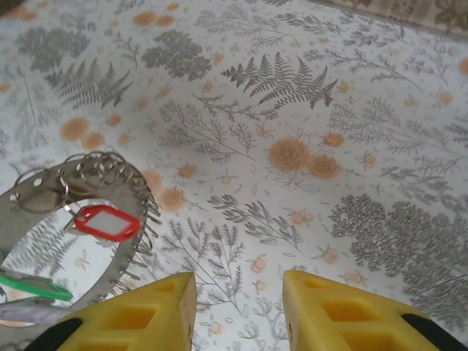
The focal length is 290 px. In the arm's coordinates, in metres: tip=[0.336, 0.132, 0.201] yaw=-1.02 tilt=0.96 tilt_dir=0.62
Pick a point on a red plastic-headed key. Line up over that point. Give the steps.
Red plastic-headed key: pixel (106, 221)
Going straight down, the gripper lands at: (259, 317)
Offset right in the picture ≈ -0.086 m
Offset up in the picture ≈ 0.048 m
Picture right, in the arm's axes = (cos(yaw), sin(yaw)) = (cos(-1.02), sin(-1.02)) = (0.523, -0.852)
Picture up, in the arm's axes = (-sin(yaw), cos(yaw)) = (0.852, 0.523)
Move = offset right × picture right + offset up × picture up = -0.086 × (0.523, -0.852) + 0.048 × (0.852, 0.523) = (-0.004, 0.098) m
Target = tip + move = (0.336, 0.132) + (-0.004, 0.098) = (0.332, 0.230) m
Distance to move = √((-0.004)² + 0.098²) = 0.098 m
Lined up before moving (within 0.02 m)? 0.098 ≥ 0.02, so no
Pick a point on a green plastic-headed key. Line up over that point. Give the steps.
Green plastic-headed key: pixel (33, 287)
Going straight down, the gripper lands at: (259, 317)
Offset right in the picture ≈ -0.107 m
Offset up in the picture ≈ 0.008 m
Picture right, in the arm's axes = (cos(yaw), sin(yaw)) = (cos(-1.02), sin(-1.02)) = (0.523, -0.852)
Picture up, in the arm's axes = (-sin(yaw), cos(yaw)) = (0.852, 0.523)
Move = offset right × picture right + offset up × picture up = -0.107 × (0.523, -0.852) + 0.008 × (0.852, 0.523) = (-0.049, 0.095) m
Target = tip + move = (0.336, 0.132) + (-0.049, 0.095) = (0.287, 0.227) m
Distance to move = √((-0.049)² + 0.095²) = 0.107 m
Lined up before moving (within 0.02 m)? 0.107 ≥ 0.02, so no
